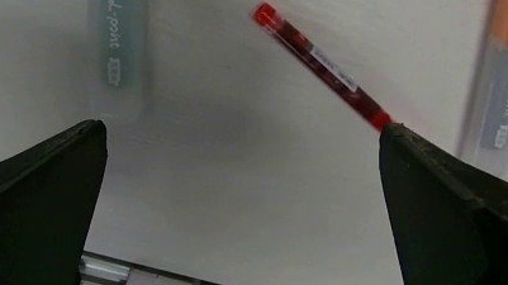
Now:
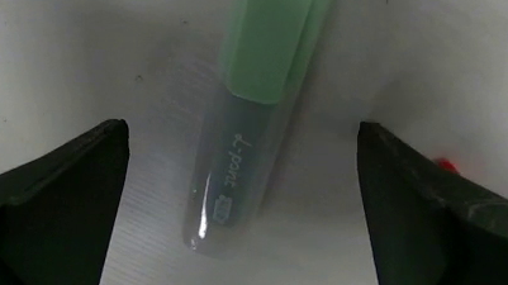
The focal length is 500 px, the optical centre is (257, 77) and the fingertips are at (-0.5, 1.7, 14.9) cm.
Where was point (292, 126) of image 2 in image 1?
out of view
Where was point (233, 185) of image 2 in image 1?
[117, 46]
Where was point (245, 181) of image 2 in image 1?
[125, 40]
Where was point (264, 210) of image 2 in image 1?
[151, 68]
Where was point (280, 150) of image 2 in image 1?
[149, 20]
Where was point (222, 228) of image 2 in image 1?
[118, 89]
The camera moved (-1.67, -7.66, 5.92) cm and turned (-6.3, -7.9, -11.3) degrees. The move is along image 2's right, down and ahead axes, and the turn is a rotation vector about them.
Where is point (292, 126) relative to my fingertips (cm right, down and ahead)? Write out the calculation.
Match in image 1: out of view, so can't triangulate
Depth ≈ 15.3 cm
Right of the camera = (x - centre x) * depth / focal length = (292 - 257) * 15.3 / 500 = 1.1 cm
Down from the camera = (y - centre y) * depth / focal length = (126 - 77) * 15.3 / 500 = 1.5 cm
Offset = (right, down, depth) - fingertips = (1.1, 1.5, 15.3) - (-0.5, 1.7, 14.9) = (1.6, -0.2, 0.4) cm
Between the fingers? yes
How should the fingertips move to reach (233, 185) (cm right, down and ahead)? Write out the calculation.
Match in image 1: (117, 46)
Lens distortion: small
With the camera's turn undone = (117, 46) rotated by (6.3, 7.9, 11.3) degrees = (201, -28)
Shift in y = -28 - 185 = -213 px
Pixels from centre = -28 - 77 = -105 px
Depth = (focal length * move down - pixels from centre * move ahead) / shift = (500 * (-7.66) - (-105) * 5.92) / (-213) = (-3830 - (-621.6)) / (-213) = -3208.4 / (-213) = 15.1 cm
Right of the camera = (x - centre x) * depth / focal length = (233 - 257) * 15.1 / 500 = -0.7 cm
Down from the camera = (y - centre y) * depth / focal length = (185 - 77) * 15.1 / 500 = 3.3 cm
Offset = (right, down, depth) - fingertips = (-0.7, 3.3, 15.1) - (-0.5, 1.7, 14.9) = (-0.2, 1.6, 0.2) cm
Between the fingers? maybe
